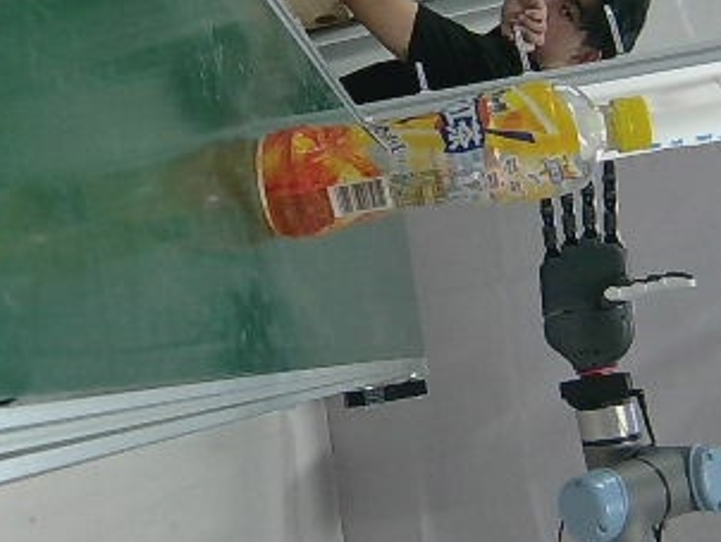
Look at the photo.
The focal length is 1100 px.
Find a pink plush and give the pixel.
not found
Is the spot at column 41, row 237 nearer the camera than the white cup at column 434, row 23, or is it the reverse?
no white cup in this image
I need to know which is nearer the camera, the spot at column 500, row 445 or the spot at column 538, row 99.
spot at column 538, row 99
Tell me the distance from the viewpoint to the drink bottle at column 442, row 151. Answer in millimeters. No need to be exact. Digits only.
643
